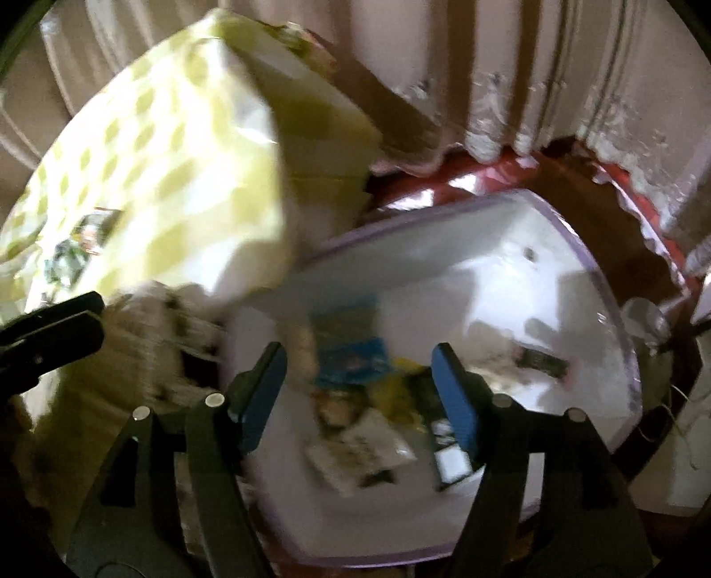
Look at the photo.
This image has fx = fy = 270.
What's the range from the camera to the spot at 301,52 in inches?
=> About 16.6 inches.
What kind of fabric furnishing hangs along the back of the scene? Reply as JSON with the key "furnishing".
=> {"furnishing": "curtain"}
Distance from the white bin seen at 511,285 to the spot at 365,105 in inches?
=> About 24.8 inches.
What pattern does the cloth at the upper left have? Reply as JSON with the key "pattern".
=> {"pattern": "checked"}
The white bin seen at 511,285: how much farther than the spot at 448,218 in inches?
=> About 2.8 inches.
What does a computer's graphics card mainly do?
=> It processes and produces the images shown on the screen.
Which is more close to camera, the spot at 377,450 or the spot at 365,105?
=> The spot at 377,450.
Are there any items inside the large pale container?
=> Yes, there are several.
